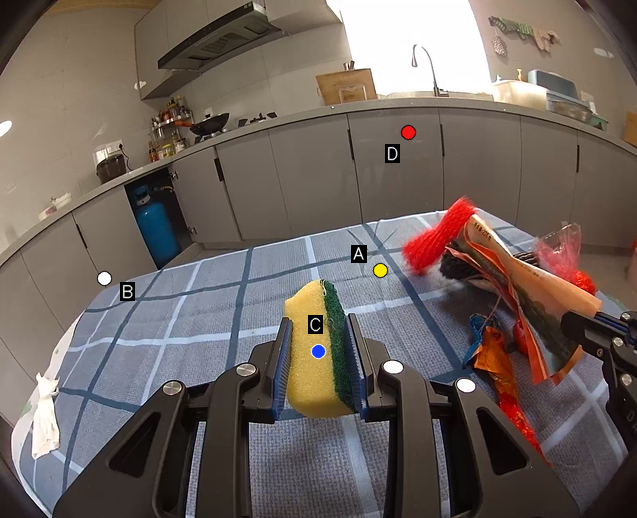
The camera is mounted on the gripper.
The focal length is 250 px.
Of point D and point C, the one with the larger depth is point D.
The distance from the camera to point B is 102cm.
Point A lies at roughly 31cm from the camera.
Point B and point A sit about 148cm from each other.
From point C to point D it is 112cm.
